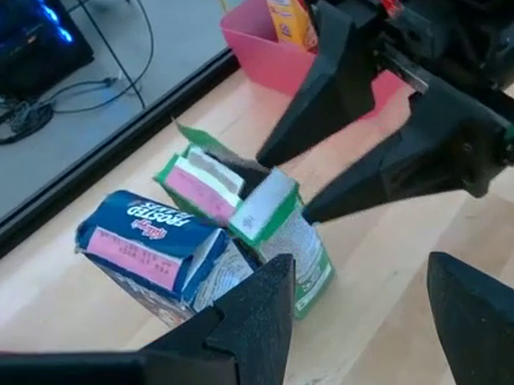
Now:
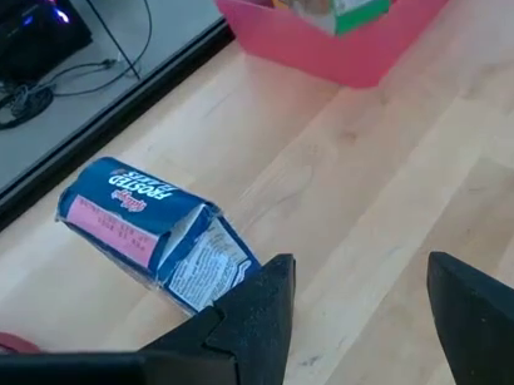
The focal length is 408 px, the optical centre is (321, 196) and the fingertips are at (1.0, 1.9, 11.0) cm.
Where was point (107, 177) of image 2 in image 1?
[125, 208]
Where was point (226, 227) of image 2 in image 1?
[239, 248]
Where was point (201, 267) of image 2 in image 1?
[218, 288]
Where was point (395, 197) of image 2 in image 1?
[395, 222]
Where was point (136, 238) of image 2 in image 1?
[159, 263]
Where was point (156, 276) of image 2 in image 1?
[181, 297]
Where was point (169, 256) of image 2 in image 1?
[192, 278]
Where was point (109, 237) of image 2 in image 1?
[131, 264]
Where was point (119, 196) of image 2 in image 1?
[139, 225]
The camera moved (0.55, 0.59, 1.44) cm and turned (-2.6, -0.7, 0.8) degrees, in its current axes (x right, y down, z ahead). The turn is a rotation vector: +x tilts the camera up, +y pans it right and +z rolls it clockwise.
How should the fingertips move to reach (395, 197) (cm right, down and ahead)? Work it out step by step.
Same point in image 1: (395, 222)
Lens distortion: small
Corrected for the turn = (395, 222) rotated by (2.6, 0.7, -0.8) degrees = (400, 202)
Parallax in x = 400 - 395 = 5 px, too small to triangulate
Estimated depth: about 30.0 cm
Right of the camera = (x - centre x) * depth / focal length = (395 - 321) * 30.0 / 408 = 5.4 cm
Down from the camera = (y - centre y) * depth / focal length = (197 - 196) * 30.0 / 408 = 0.1 cm
From the fingertips = (right, down, depth) - fingertips = (5.4, 0.1, 30.0) - (1.0, 1.9, 11.0) = (4.4, -1.8, 19.0) cm
Between the fingers? no
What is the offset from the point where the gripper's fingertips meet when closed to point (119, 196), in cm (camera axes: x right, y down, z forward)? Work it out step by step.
Same point in image 1: (139, 225)
Lens distortion: small
Corrected for the turn = (139, 225) rotated by (2.6, 0.7, -0.8) degrees = (146, 209)
Parallax in x = 146 - 119 = 27 px
Pixels from centre = 146 - 321 = -175 px
Depth = (focal length * move right - pixels from centre * move ahead) / parallax = (408 * 0.55 - (-175) * 1.44) / 27 = (224.4 - (-252)) / 27 = 476.4 / 27 = 17.6 cm
Right of the camera = (x - centre x) * depth / focal length = (119 - 321) * 17.6 / 408 = -8.7 cm
Down from the camera = (y - centre y) * depth / focal length = (196 - 196) * 17.6 / 408 = 0.0 cm
From the fingertips = (right, down, depth) - fingertips = (-8.7, 0.0, 17.6) - (1.0, 1.9, 11.0) = (-9.7, -1.9, 6.6) cm
Between the fingers? no
